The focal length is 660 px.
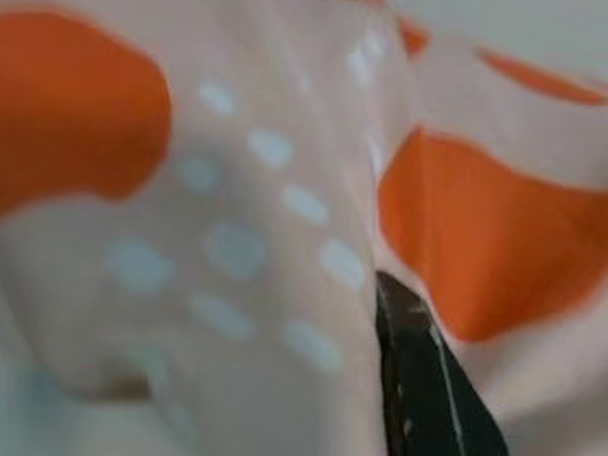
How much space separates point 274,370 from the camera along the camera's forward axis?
0.227ft

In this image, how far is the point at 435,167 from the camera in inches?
4.73

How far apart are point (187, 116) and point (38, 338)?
0.035m

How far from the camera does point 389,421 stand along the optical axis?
0.222 ft

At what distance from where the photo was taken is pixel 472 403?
0.071 metres

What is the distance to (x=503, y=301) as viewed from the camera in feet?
0.361

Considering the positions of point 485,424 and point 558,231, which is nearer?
point 485,424

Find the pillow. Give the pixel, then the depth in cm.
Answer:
(269,187), 8.4 cm

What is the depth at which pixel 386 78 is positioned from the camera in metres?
0.122

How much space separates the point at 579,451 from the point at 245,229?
0.061 m

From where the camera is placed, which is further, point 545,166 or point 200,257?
point 545,166

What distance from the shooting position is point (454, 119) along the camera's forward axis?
127 millimetres

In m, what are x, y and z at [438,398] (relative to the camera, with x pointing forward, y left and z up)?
(0.070, -0.014, -0.018)

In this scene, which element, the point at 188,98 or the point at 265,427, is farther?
the point at 188,98

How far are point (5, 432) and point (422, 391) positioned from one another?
835 mm

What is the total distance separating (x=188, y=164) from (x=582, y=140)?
82mm

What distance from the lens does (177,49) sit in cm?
10.2

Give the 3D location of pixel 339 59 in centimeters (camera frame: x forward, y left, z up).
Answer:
(11.8, -0.6, 3.0)
